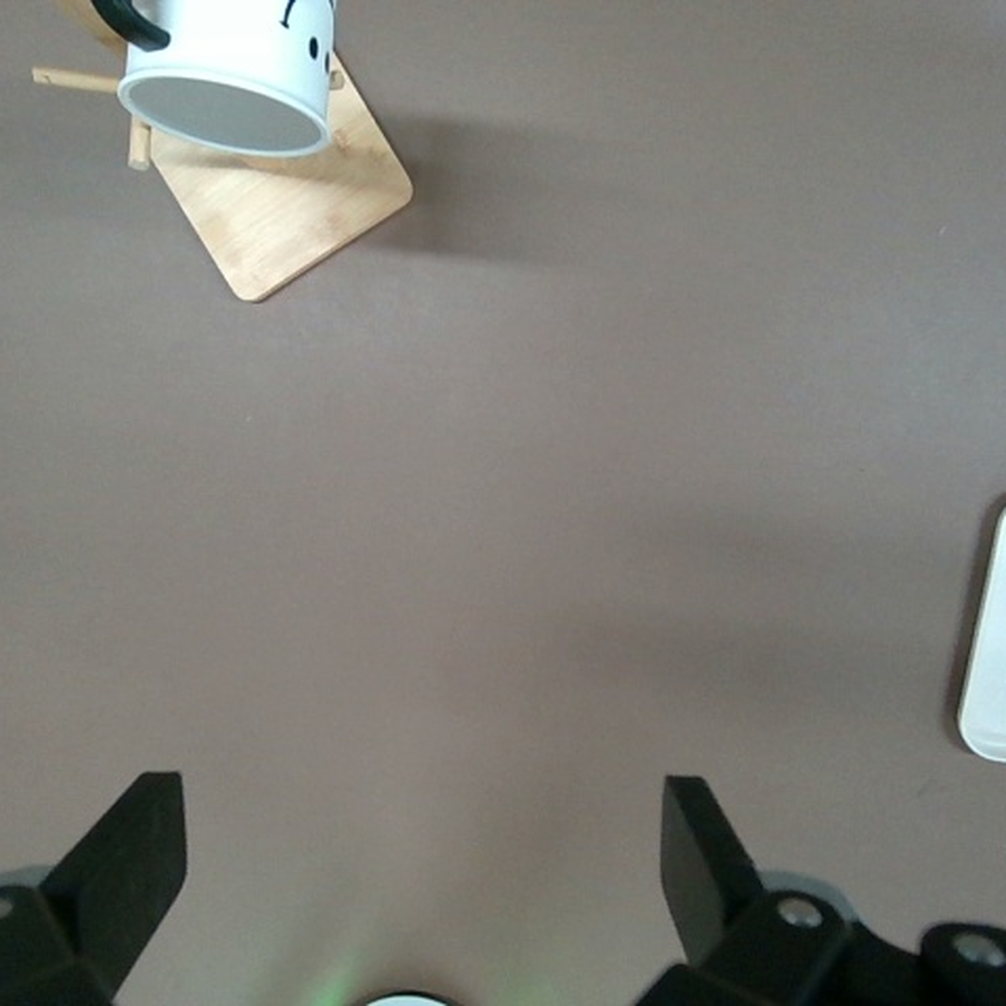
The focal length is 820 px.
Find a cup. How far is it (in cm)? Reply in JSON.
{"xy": [227, 66], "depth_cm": 32.3}
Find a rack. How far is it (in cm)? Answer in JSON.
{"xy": [290, 202], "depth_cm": 61.9}
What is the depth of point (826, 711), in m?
0.66
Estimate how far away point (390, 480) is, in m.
0.65
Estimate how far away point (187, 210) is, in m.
0.62
